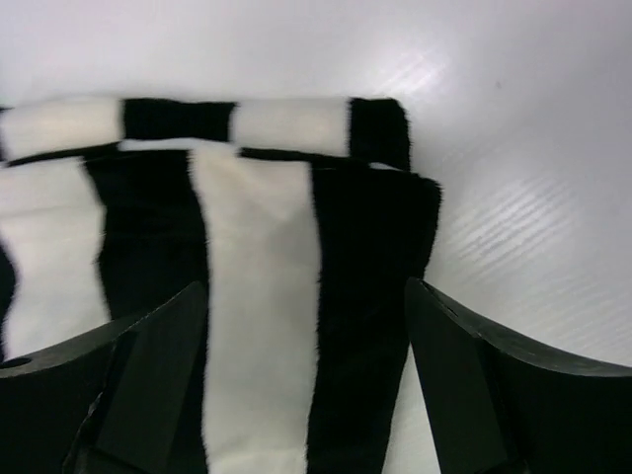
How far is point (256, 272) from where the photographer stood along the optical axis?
0.647 feet

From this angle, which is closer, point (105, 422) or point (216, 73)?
point (105, 422)

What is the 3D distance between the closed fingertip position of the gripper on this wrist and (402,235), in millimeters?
62

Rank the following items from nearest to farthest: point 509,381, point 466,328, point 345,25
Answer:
point 509,381 < point 466,328 < point 345,25

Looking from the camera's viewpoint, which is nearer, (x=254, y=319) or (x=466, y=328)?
(x=466, y=328)

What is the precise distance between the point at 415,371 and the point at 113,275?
16.6cm

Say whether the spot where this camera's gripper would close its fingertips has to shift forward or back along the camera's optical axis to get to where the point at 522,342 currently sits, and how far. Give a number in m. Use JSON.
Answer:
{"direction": "back", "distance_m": 0.061}

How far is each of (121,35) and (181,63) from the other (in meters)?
0.036

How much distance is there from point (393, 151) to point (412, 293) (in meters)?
0.073

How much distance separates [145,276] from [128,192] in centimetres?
4.4

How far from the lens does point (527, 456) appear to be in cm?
6.6

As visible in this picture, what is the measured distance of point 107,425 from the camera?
0.267 feet

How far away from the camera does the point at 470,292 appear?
195 mm

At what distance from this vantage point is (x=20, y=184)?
20.1 centimetres

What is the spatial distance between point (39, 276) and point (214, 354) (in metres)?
0.105

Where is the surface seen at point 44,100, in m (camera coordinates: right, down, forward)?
(-0.153, -0.078, 0.216)

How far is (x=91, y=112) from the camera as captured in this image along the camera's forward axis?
198 millimetres

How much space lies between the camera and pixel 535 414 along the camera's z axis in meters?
0.061

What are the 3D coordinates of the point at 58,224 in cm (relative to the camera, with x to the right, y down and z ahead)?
(-13.8, -0.8, 20.6)

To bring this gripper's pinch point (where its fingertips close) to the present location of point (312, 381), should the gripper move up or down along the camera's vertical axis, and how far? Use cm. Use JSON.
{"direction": "down", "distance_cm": 5.4}

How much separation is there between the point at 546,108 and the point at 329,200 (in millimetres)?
106

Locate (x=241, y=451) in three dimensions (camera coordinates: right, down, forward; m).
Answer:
(-0.042, 0.116, 0.213)

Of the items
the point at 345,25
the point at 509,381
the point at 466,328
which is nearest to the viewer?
the point at 509,381

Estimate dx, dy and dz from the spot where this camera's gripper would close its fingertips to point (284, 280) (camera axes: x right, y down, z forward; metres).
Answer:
(-0.011, 0.001, 0.047)

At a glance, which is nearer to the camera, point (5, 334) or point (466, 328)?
point (466, 328)

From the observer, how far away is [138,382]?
0.095m

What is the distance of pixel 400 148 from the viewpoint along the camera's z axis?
0.607 feet
